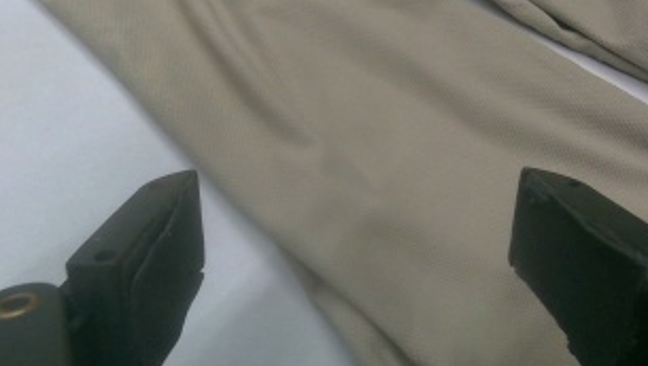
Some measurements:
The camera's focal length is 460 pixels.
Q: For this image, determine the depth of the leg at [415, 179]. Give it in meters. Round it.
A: 0.16
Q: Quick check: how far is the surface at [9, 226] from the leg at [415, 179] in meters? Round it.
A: 0.13
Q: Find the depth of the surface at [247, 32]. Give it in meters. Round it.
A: 0.19
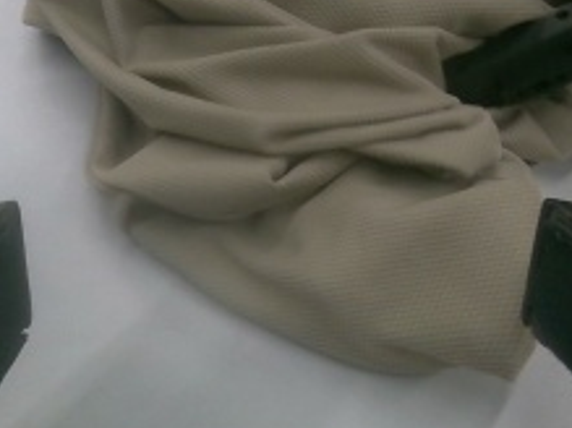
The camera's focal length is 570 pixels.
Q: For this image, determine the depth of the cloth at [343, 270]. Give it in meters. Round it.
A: 0.11
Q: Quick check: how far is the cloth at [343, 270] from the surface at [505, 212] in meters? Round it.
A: 0.03
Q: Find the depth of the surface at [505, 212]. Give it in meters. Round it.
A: 0.11
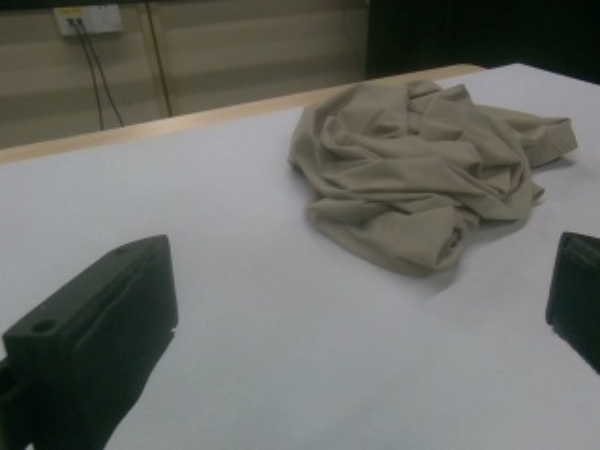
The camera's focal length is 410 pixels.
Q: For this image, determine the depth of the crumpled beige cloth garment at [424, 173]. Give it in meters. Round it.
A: 0.26
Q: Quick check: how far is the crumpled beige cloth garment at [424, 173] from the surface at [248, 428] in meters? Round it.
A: 0.18
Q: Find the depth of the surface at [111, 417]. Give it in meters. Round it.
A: 0.07
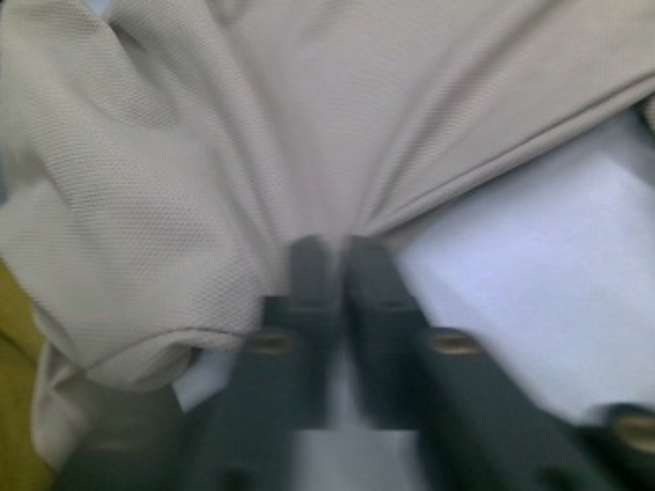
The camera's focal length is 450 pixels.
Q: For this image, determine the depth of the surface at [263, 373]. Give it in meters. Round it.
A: 0.06
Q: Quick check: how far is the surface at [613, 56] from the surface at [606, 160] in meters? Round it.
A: 0.03
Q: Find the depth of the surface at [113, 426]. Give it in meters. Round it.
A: 0.05
